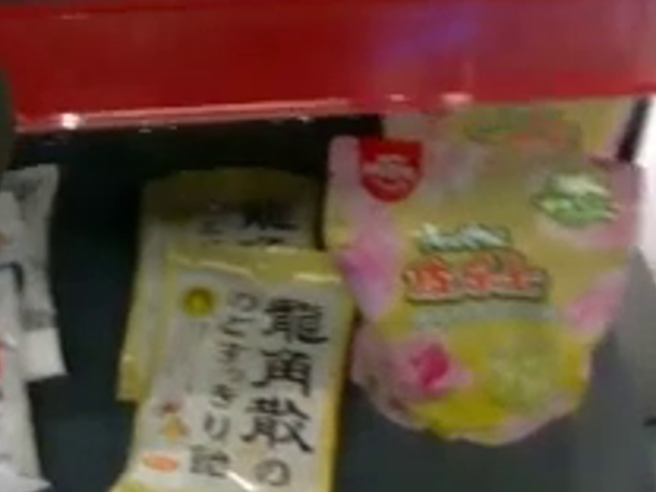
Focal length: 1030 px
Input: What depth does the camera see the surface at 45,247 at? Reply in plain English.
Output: 75.4 cm from the camera.
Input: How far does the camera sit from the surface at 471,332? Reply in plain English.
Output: Close to 62.1 cm.
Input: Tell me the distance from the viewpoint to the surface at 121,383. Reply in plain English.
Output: It's roughly 69.5 cm from the lens.
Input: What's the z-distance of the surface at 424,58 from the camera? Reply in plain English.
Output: 31.1 cm or so.
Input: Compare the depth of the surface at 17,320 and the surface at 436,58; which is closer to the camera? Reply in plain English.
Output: It looks like the surface at 436,58 is nearer.
